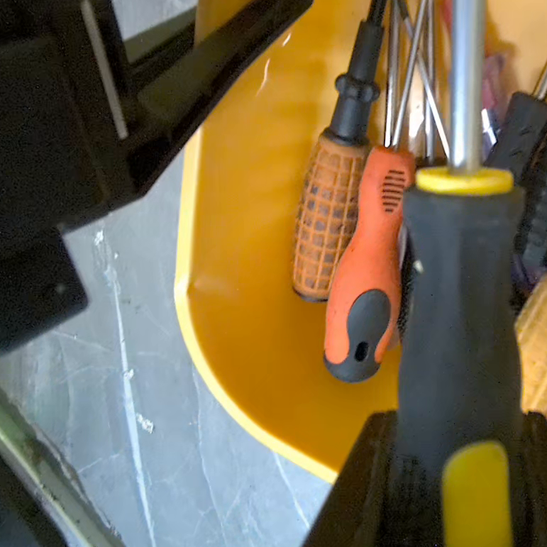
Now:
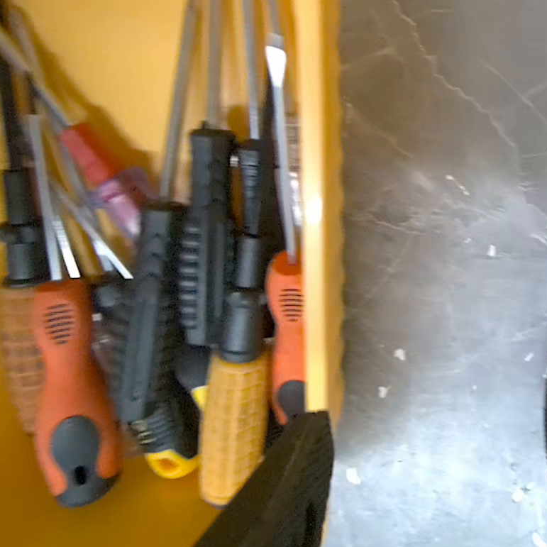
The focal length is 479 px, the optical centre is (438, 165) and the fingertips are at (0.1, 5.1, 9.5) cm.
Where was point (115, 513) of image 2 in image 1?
[371, 400]
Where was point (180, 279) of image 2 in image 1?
[541, 187]
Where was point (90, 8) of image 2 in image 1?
out of view
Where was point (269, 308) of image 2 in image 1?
out of view
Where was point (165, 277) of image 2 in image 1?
[525, 179]
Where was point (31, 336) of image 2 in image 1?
[348, 196]
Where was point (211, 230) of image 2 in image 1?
out of view
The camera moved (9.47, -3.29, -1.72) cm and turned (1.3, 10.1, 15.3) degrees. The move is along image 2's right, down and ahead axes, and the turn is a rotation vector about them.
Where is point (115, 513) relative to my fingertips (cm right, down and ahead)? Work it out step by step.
Same point in image 1: (371, 400)
Lens distortion: small
Corrected for the turn = (371, 400) rotated by (-1.3, -10.1, -15.3) degrees = (352, 442)
Disparity in x = 352 - 115 = 237 px
Pixels from centre = 352 - 438 = -86 px
Depth = (focal length * move right - pixels from centre * move ahead) / disparity = (479 * 9.47 - (-86) * (-1.72)) / 237 = (4536.13 - 147.92) / 237 = 4388.21 / 237 = 18.5 cm
Right of the camera ≈ -12.6 cm
Down from the camera ≈ 12.6 cm
Offset = (right, down, depth) - fingertips = (-12.6, 12.6, 18.5) - (0.1, 5.1, 9.5) = (-12.7, 7.5, 9.0) cm
Between the fingers? no
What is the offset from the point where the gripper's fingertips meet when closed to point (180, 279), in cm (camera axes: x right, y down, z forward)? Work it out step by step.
Same point in image 1: (541, 187)
Lens distortion: small
Corrected for the turn = (541, 187) rotated by (-1.3, -10.1, -15.3) degrees = (460, 181)
Disparity in x = 460 - 180 = 280 px
Pixels from centre = 460 - 438 = 22 px
Depth = (focal length * move right - pixels from centre * move ahead) / disparity = (479 * 9.47 - 22 * (-1.72)) / 280 = (4536.13 - (-37.84)) / 280 = 4573.97 / 280 = 16.3 cm
Right of the camera ≈ -8.8 cm
Down from the camera ≈ 3.7 cm
Offset = (right, down, depth) - fingertips = (-8.8, 3.7, 16.3) - (0.1, 5.1, 9.5) = (-8.9, -1.4, 6.8) cm
Between the fingers? no
